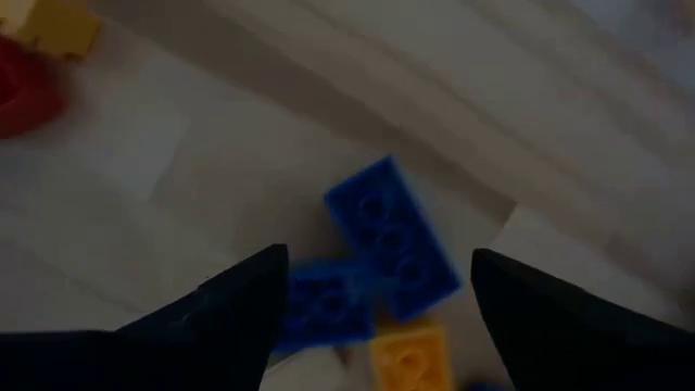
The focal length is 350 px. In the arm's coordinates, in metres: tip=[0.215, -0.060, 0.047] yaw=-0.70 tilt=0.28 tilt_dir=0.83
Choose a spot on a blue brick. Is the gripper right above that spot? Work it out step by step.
Blue brick: at (373, 206)
Spot straight below the gripper: (375, 234)
Gap right in the picture ≈ -0.001 m
Gap up in the picture ≈ 0.011 m
Picture right, in the arm's axes = (cos(yaw), sin(yaw)) = (cos(-0.70), sin(-0.70)) = (0.765, -0.644)
Picture up, in the arm's axes = (-sin(yaw), cos(yaw)) = (0.644, 0.765)
Move = gap right · picture right + gap up · picture up = -0.001 · (0.765, -0.644) + 0.011 · (0.644, 0.765) = (0.006, 0.009) m
New position = tip + move = (0.215, -0.060) + (0.006, 0.009) = (0.221, -0.051) m
Distance to move = √(0.006² + 0.009²) = 0.011 m
Lined up (within 0.02 m)? 0.011 < 0.02, so yes
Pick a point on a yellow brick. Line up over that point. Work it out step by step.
Yellow brick: at (411, 367)
Spot straight below the gripper: (375, 234)
Gap right in the picture ≈ 0.017 m
Gap up in the picture ≈ -0.061 m
Picture right, in the arm's axes = (cos(yaw), sin(yaw)) = (cos(-0.70), sin(-0.70)) = (0.765, -0.644)
Picture up, in the arm's axes = (-sin(yaw), cos(yaw)) = (0.644, 0.765)
Move = gap right · picture right + gap up · picture up = 0.017 · (0.765, -0.644) + (-0.061) · (0.644, 0.765) = (-0.026, -0.058) m
New position = tip + move = (0.215, -0.060) + (-0.026, -0.058) = (0.189, -0.118) m
Distance to move = √((-0.026)² + (-0.058)²) = 0.064 m
Lined up before the move (within 0.02 m)? 0.064 ≥ 0.02, so no
